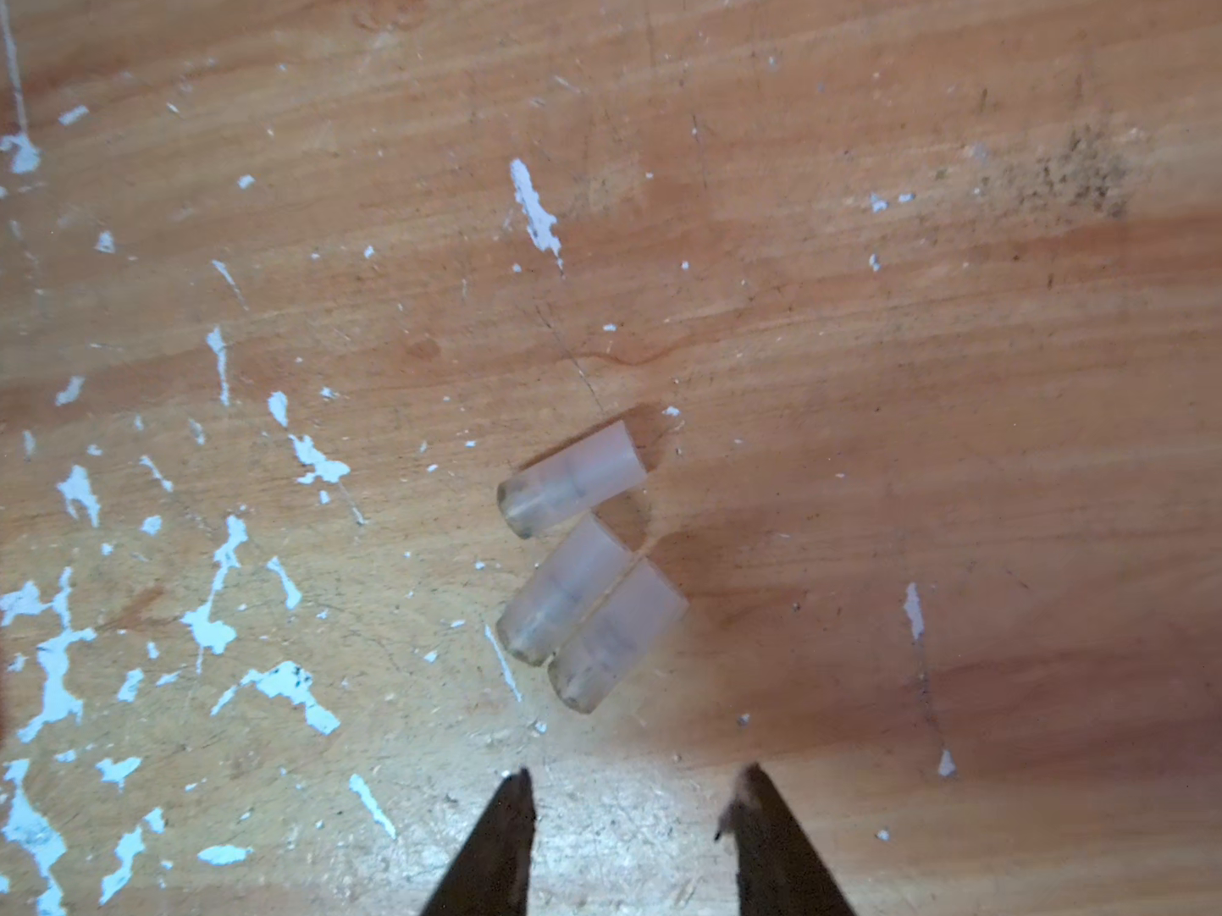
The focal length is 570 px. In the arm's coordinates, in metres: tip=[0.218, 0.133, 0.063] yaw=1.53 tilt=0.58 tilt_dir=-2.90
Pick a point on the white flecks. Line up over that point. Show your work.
White flecks: pixel (51, 653)
Where the gripper would land: (665, 707)
Error right in the picture ≈ -0.184 m
Error up in the picture ≈ 0.008 m
Picture right, in the arm's axes = (cos(yaw), sin(yaw)) = (cos(1.53), sin(1.53)) = (0.041, 0.999)
Picture up, in the arm's axes = (-sin(yaw), cos(yaw)) = (-0.999, 0.041)
Move = error right × picture right + error up × picture up = -0.184 × (0.041, 0.999) + 0.008 × (-0.999, 0.041) = (-0.016, -0.183) m
Goal = tip + move = (0.218, 0.133) + (-0.016, -0.183) = (0.202, -0.050) m
Length of the move = √((-0.016)² + (-0.183)²) = 0.184 m
Lined up before moving (within 0.02 m)? 0.184 ≥ 0.02, so no
